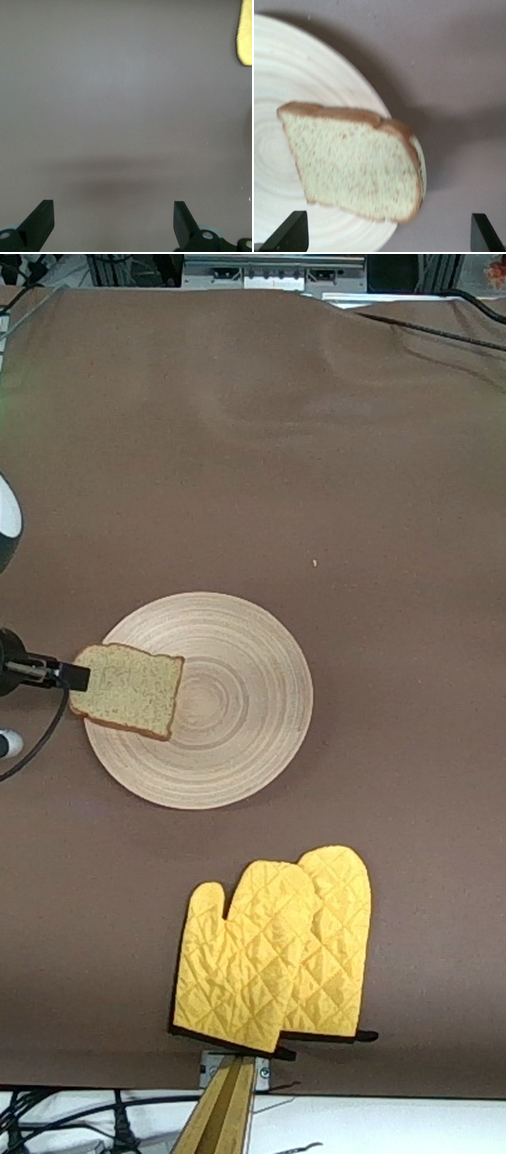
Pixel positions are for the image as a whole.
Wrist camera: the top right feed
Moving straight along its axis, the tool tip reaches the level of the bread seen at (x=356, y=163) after 3.3 in.
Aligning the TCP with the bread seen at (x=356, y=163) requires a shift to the left.
